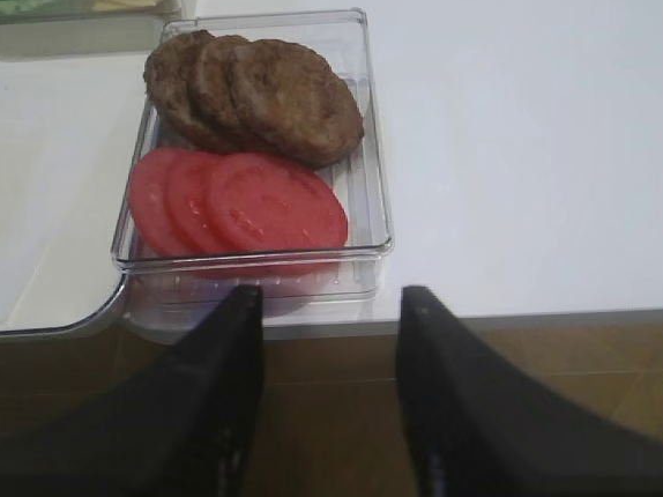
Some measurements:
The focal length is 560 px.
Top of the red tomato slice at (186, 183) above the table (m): 0.049
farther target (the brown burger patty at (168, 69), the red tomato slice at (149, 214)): brown burger patty
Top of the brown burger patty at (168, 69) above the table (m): 0.060
